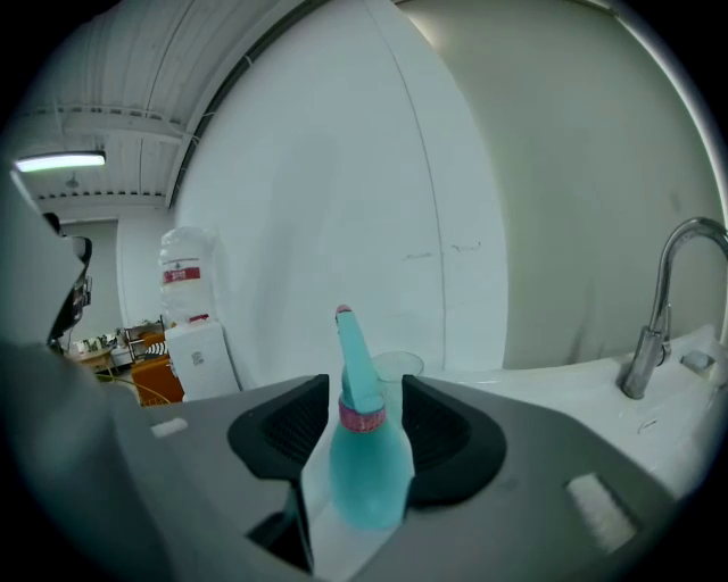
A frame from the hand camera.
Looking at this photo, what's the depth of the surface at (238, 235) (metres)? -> About 0.537 m
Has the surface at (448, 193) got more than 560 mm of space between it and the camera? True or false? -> False
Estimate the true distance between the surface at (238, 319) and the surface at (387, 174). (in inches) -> About 29.2 in
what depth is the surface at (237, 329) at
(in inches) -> About 25.2 in
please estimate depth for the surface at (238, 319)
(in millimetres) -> About 620 mm
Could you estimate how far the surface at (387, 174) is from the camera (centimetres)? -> About 26.4 cm
